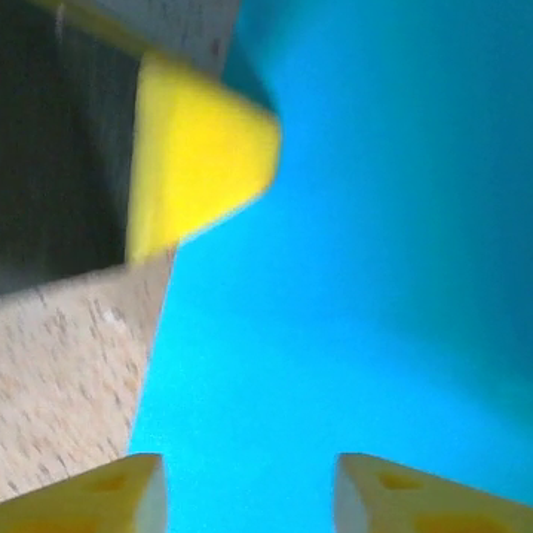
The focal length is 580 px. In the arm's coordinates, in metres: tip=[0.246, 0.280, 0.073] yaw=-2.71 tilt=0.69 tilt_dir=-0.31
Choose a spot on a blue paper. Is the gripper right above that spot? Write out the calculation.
Blue paper: pixel (449, 290)
Spot straight below the gripper: (378, 399)
Gap right in the picture: about 0.017 m
Gap up in the picture: about 0.028 m
Picture right, in the arm's axes = (cos(yaw), sin(yaw)) = (cos(-2.71), sin(-2.71)) = (-0.908, -0.418)
Picture up, in the arm's axes = (-sin(yaw), cos(yaw)) = (0.418, -0.908)
Move = gap right * picture right + gap up * picture up = 0.017 * (-0.908, -0.418) + 0.028 * (0.418, -0.908) = (-0.004, -0.033) m
Goal = tip + move = (0.246, 0.280) + (-0.004, -0.033) = (0.242, 0.247) m
Distance to move = sqrt((-0.004)^2 + (-0.033)^2) = 0.033 m
Lined up (within 0.02 m)? 0.033 >= 0.02, so no
